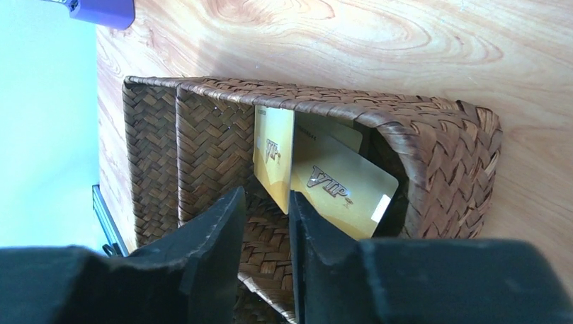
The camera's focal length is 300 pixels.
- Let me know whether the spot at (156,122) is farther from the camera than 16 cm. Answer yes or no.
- Yes
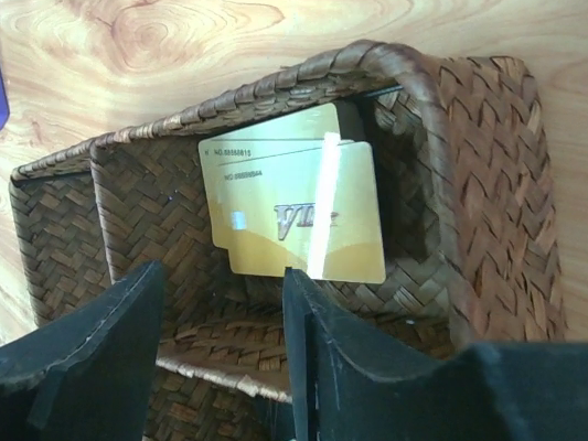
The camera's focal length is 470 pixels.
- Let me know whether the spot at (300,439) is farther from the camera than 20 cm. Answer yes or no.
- No
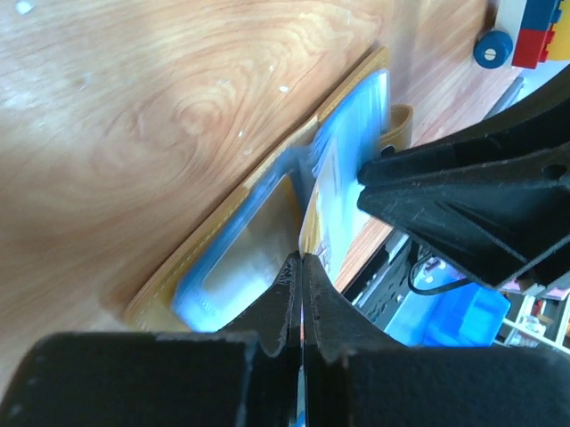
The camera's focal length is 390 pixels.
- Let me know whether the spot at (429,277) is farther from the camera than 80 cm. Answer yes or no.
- No
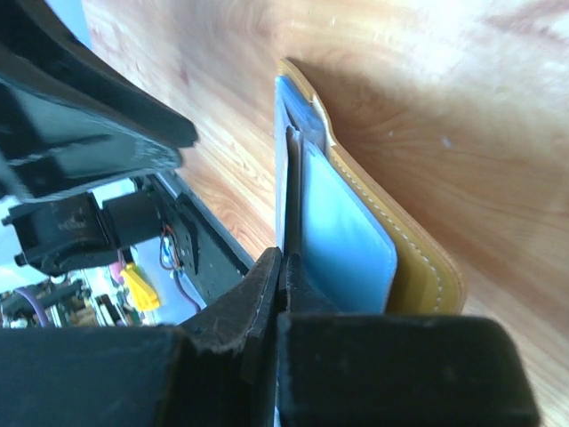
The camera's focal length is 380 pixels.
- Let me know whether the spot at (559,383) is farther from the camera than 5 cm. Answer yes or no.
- Yes
